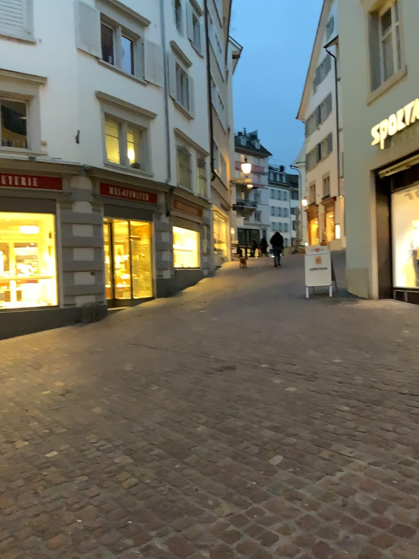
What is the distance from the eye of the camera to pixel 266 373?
447cm

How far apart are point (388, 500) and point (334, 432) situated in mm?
804

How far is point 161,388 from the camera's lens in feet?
14.7

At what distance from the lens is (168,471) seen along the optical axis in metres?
2.77

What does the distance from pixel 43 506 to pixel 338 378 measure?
257cm

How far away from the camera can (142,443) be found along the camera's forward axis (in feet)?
10.6

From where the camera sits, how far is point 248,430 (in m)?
3.21

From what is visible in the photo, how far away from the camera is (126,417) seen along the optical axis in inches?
151

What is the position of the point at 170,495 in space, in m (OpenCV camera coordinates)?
(-0.21, 1.19, 2.49)

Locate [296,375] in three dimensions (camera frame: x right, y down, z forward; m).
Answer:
(0.81, 0.94, 4.27)

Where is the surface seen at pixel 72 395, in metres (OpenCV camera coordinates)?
(-1.39, 1.24, 4.71)

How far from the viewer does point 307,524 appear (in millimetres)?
2076

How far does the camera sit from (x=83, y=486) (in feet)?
8.96

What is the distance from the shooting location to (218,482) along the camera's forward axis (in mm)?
2557

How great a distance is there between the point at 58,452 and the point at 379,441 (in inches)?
85.3
